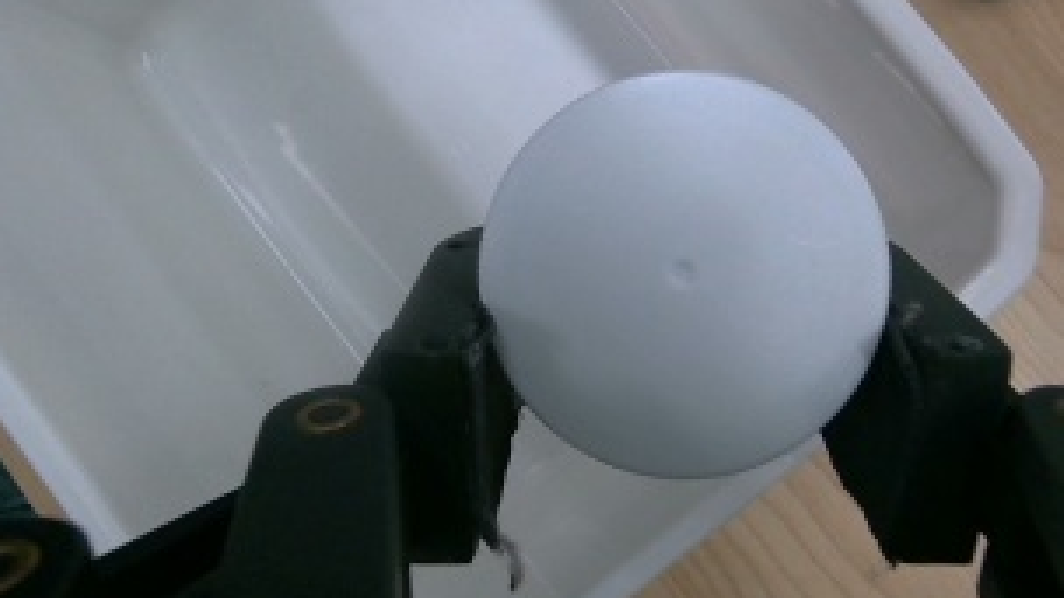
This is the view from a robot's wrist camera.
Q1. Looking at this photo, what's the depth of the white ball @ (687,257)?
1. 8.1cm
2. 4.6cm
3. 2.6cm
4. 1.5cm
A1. 1

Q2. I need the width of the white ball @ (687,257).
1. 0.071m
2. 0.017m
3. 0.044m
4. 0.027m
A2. 3

